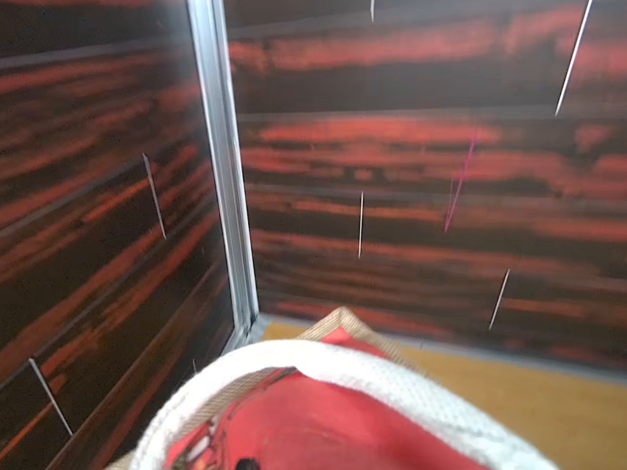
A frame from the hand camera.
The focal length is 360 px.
What's the depth to point (480,175)?
Answer:
21.9 in
If you measured straight from point (380,244) to point (364,52) with a ruler, what would you get?
Answer:
10.6 in
Could you tell me how far apart point (607,168) and point (480,175) really are?
Answer:
5.4 in
Let me know the depth of point (607,168).
Answer:
20.6 in
What's the camera's distance to point (380,244)?
Answer:
24.9 in
Can you estimate how far point (436,124) is from point (92,131)?
Answer:
16.9 in
Who's farther from the camera here, point (459,418) or point (92,131)?
Answer:
point (92,131)
Distance of point (364,52) from the lens?
Answer:
20.4 in
